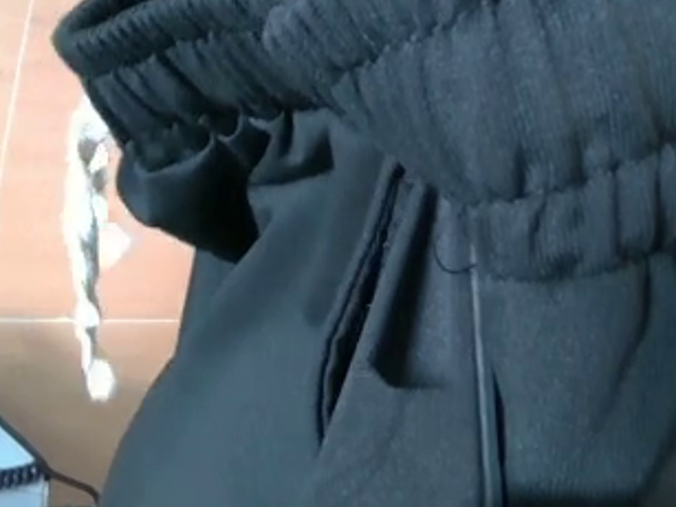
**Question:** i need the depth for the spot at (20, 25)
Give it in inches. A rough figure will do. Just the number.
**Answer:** 60

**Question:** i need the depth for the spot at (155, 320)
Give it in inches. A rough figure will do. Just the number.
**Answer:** 52

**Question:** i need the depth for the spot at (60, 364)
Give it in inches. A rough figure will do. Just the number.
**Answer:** 48

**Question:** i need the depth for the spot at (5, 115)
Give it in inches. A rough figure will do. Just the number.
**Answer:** 56

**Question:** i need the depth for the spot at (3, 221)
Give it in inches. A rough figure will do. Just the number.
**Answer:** 52

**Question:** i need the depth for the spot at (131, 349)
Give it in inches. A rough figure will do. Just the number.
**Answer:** 50

